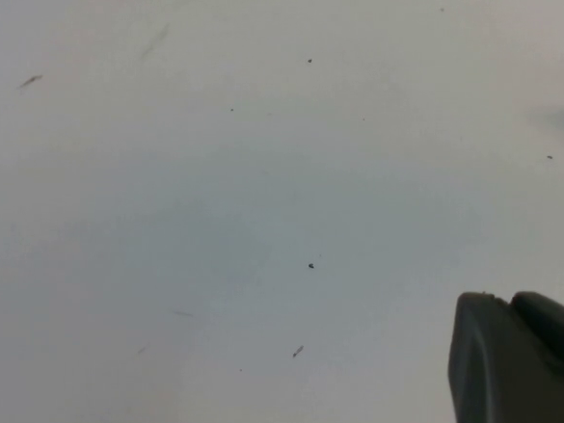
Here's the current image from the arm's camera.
(1) What distance is the spot at (93, 150) from the camera at? Round it.
Solution: Estimated at 36 centimeters.
(2) Which is nearest the camera out of the spot at (383, 225) and the spot at (274, 333)?
Solution: Should be the spot at (274, 333).
(3) Does the camera see the spot at (514, 183) at a greater distance than the spot at (547, 103)?
Solution: no
(4) What is the Euclidean distance between the spot at (54, 286) and the spot at (383, 225)? Round it.
Solution: They're about 17 centimeters apart.
(5) Depth to the spot at (54, 286), please. Round it.
Solution: About 28 centimeters.
(6) Checking: how far is the spot at (110, 199) from my camera right now? Round it.
Solution: That's 32 centimeters.
